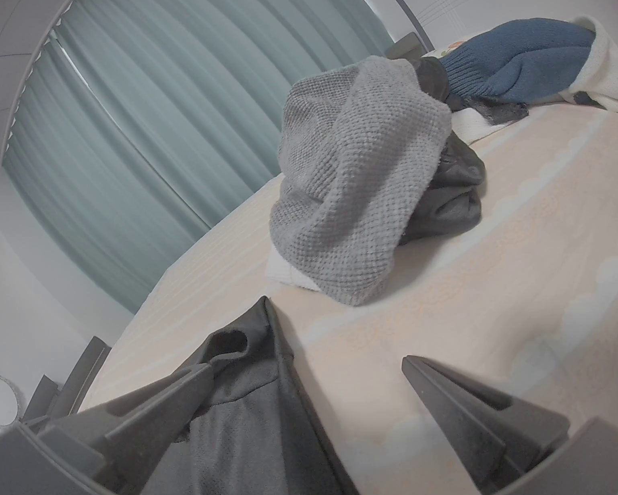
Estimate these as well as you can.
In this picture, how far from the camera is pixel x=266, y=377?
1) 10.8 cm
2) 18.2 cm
1) 10.8 cm
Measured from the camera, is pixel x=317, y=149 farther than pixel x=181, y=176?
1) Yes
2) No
2) No
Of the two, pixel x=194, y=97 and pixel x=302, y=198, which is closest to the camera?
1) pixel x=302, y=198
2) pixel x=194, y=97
1) pixel x=302, y=198
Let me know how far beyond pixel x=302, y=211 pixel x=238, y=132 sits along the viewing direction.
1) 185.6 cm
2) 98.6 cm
2) 98.6 cm
